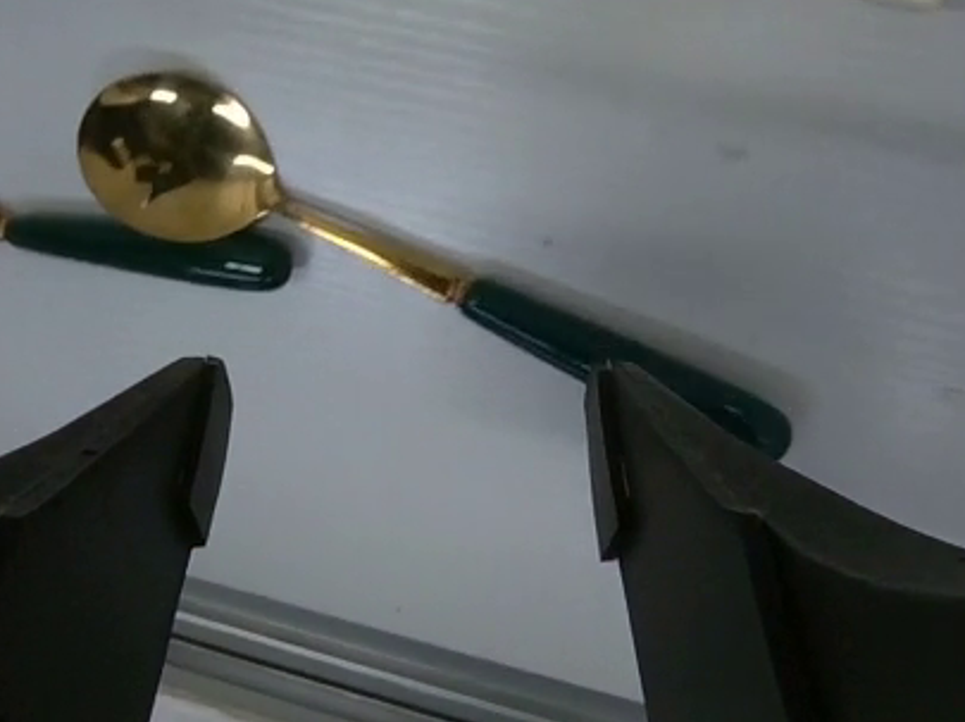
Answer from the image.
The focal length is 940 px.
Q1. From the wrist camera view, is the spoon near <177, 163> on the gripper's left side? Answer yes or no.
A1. Yes

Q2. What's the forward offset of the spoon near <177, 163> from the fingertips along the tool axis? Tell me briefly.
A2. Close to 3.3in.

